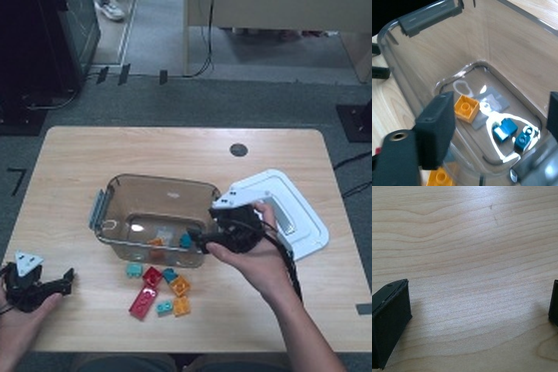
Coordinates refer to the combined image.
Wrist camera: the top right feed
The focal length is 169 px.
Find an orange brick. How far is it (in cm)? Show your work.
Pixel: (466, 108)
Opposite edges: (460, 119), (471, 98)
Apparent size = √((471 - 460)² + (119 - 98)²) = 24 px
Real size ≈ 3.6 cm
Depth = focal length × real size / apparent size = 169 × 3.6 / 24 = 25.3 cm
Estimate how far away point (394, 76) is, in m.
0.164
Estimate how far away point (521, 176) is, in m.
0.108
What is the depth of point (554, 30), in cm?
18.1
